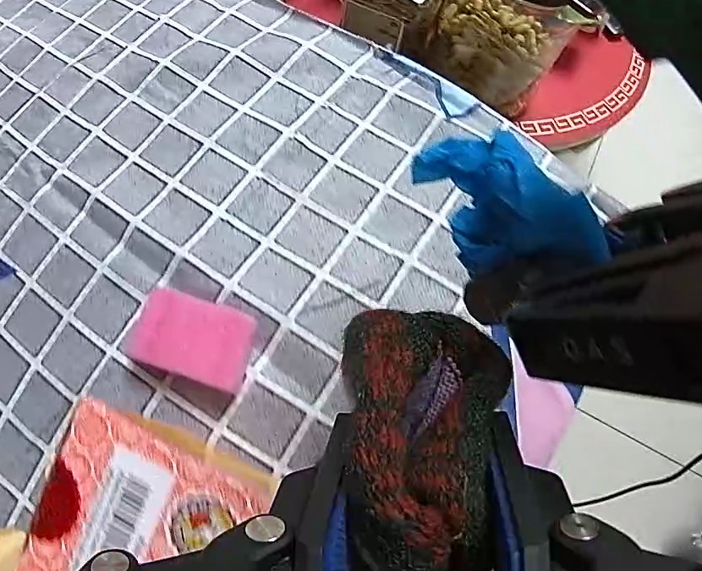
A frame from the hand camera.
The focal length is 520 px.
Query: In this photo, does the point at (x=300, y=213) lie less than 7 in from the point the shot was taken from?
Result: No.
Query: Where along the depth axis is the point at (x=344, y=120), counting from the camera (inches)?
Result: Around 14.7 in.
Query: From the camera, how far is the point at (x=563, y=463) (inches)?
Result: Around 33.0 in.
Query: Estimate the depth separation of the point at (x=206, y=38) relative to the point at (x=546, y=389). (Unit: inches)
Result: Around 3.0 in.
Query: checking depth order, the point at (x=351, y=458) or the point at (x=685, y=318) nearer the camera?
Result: The point at (x=685, y=318).
Query: How much distance lies between the point at (x=206, y=38) and the point at (x=546, y=389), point to point (inches)?
Result: Around 14.9 in.
Query: Distance between the point at (x=300, y=213) and the point at (x=563, y=463) please
(Unit: inches)
Result: Around 29.1 in.
